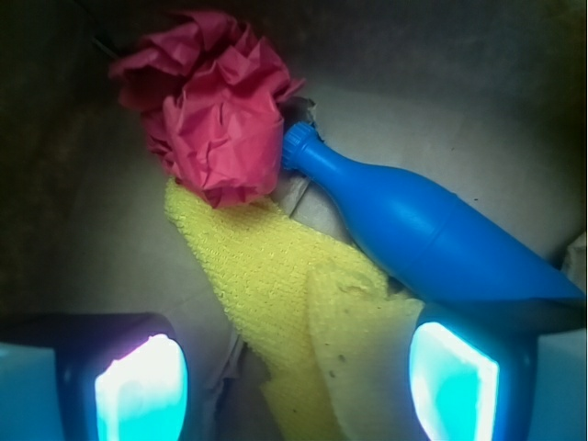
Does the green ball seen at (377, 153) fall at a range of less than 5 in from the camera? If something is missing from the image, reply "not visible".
not visible
How far back from the lens is the surface at (259, 268) (inches)? Use a full sentence.
The distance between the camera and the surface at (259, 268) comes out to 3.9 in.
The yellow cloth seen at (275, 276) closer than 7 in to the lens? If something is missing from the image, reply "not visible".
Yes.
Is there a blue bottle in this image?
Yes.
What distance is the surface at (258, 344) from the camera at (inches)? Use a full sentence.
The surface at (258, 344) has a depth from the camera of 3.8 in.
